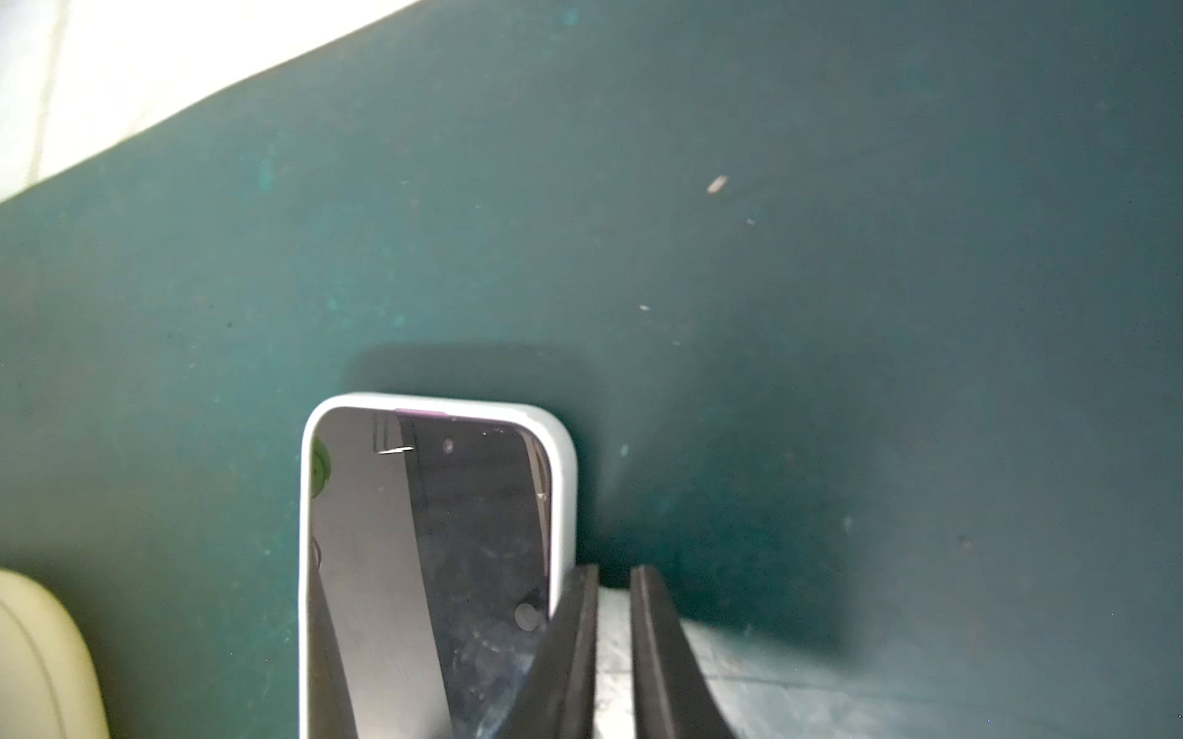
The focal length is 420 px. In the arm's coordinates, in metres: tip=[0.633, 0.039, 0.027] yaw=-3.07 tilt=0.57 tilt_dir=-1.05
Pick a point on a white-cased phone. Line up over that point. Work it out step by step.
White-cased phone: pixel (436, 544)
Spot straight below the gripper: (605, 597)
Offset right in the picture ≈ -0.044 m
Offset up in the picture ≈ 0.008 m
Picture right, in the arm's axes = (cos(yaw), sin(yaw)) = (cos(-3.07), sin(-3.07)) = (-0.997, -0.072)
Picture up, in the arm's axes = (-sin(yaw), cos(yaw)) = (0.072, -0.997)
Move = offset right * picture right + offset up * picture up = -0.044 * (-0.997, -0.072) + 0.008 * (0.072, -0.997) = (0.044, -0.005) m
Target = tip + move = (0.633, 0.039) + (0.044, -0.005) = (0.677, 0.034) m
Length of the move = sqrt(0.044^2 + (-0.005)^2) = 0.044 m
Lined up to begin with (within 0.02 m)? 0.044 >= 0.02, so no
